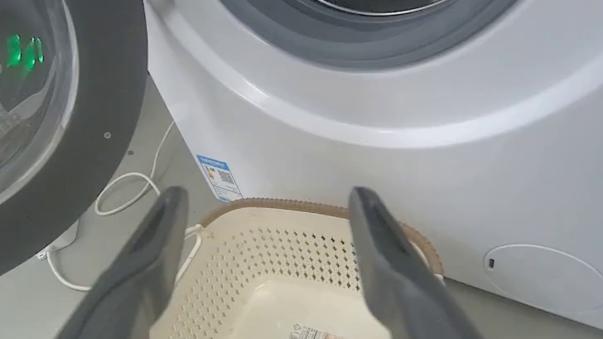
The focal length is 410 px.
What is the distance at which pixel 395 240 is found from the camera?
0.094 metres

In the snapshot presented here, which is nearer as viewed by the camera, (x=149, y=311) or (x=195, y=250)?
(x=149, y=311)

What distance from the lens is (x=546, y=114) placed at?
0.319 m

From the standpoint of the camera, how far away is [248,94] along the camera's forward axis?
19.25 inches

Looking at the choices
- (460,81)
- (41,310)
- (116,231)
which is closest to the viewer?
(460,81)

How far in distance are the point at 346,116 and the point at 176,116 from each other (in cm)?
28.1

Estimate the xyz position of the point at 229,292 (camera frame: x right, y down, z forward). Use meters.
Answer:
(-0.103, 0.176, 0.569)

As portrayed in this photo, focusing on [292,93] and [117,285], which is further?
[292,93]

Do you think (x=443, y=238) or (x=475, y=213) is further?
(x=443, y=238)

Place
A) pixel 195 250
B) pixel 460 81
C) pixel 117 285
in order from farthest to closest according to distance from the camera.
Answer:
pixel 195 250 > pixel 460 81 > pixel 117 285

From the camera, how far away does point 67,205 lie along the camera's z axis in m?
0.413

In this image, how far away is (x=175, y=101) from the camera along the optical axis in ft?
1.881

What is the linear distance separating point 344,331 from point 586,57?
1.296 ft

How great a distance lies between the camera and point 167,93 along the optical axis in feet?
1.864

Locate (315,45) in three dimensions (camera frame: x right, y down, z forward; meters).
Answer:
(0.012, -0.124, 0.409)

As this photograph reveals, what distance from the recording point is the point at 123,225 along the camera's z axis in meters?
0.788

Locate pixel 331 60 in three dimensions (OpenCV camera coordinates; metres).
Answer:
(0.029, -0.108, 0.410)

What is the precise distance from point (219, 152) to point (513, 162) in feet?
1.278

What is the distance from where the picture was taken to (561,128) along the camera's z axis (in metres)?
0.320

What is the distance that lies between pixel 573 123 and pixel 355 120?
0.629 ft

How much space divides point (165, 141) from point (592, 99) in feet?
2.870

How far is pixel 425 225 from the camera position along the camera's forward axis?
0.477 metres

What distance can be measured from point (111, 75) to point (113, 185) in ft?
1.814
